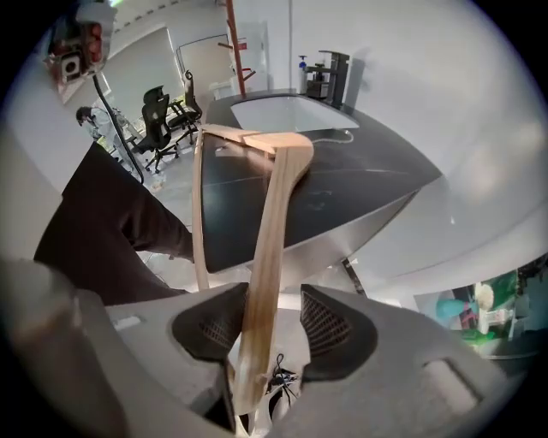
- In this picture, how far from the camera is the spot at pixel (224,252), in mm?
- 102 mm
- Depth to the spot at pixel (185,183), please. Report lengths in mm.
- 1345 mm
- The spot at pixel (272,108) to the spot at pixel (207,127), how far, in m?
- 0.379 m
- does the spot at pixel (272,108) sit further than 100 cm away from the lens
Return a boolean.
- false
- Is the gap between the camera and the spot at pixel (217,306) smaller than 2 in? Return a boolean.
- false
